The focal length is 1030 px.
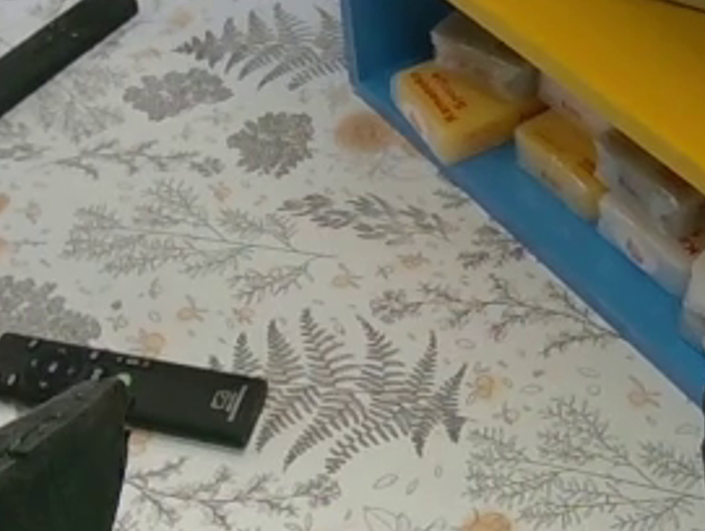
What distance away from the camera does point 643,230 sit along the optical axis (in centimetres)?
53.3

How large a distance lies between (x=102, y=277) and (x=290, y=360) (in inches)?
5.15

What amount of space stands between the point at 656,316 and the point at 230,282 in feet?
0.782

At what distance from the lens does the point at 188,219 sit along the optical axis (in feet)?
2.060

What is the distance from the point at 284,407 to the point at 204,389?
4.2 centimetres

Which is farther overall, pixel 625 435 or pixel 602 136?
pixel 602 136

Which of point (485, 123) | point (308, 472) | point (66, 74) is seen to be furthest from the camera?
point (66, 74)

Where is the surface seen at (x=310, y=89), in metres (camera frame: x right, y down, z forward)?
(-0.027, -0.119, 0.701)

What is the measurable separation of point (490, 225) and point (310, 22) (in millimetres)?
242

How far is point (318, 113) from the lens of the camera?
0.683 m

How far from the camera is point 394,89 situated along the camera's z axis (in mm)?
645

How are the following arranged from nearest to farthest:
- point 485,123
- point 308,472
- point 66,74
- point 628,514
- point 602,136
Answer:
point 628,514 → point 308,472 → point 602,136 → point 485,123 → point 66,74

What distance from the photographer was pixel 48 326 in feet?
1.906

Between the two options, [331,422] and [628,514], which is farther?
[331,422]

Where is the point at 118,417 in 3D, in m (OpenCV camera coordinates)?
(-0.033, 0.022, 0.150)

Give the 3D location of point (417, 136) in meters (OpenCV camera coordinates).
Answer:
(0.042, -0.082, 0.648)

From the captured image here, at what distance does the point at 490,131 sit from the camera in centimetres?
61.2

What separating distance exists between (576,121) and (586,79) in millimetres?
125

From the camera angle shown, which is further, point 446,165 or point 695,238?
point 446,165

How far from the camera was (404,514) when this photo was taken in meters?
0.483

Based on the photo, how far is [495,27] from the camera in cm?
50.8

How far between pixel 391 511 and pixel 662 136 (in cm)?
21.3

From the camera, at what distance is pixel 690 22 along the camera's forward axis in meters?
0.483
